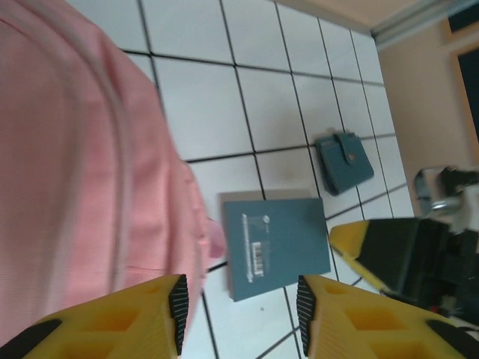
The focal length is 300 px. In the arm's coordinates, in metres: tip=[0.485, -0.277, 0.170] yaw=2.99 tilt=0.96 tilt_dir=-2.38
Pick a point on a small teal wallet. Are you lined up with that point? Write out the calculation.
Small teal wallet: at (344, 160)
Where the gripper would land if lowered vertically: (137, 275)
Offset right in the image ≈ 0.304 m
Offset up in the image ≈ 0.140 m
Image right, in the arm's axes = (cos(yaw), sin(yaw)) = (cos(2.99), sin(2.99)) = (-0.989, 0.151)
Image up, in the arm's axes = (-sin(yaw), cos(yaw)) = (-0.151, -0.989)
Move = offset right · image right + offset up · image up = 0.304 · (-0.989, 0.151) + 0.140 · (-0.151, -0.989) = (-0.322, -0.093) m
New position = tip + move = (0.485, -0.277) + (-0.322, -0.093) = (0.163, -0.370) m
Length of the move = √((-0.322)² + (-0.093)²) = 0.335 m
Lined up (within 0.02 m)? 0.335 ≥ 0.02, so no
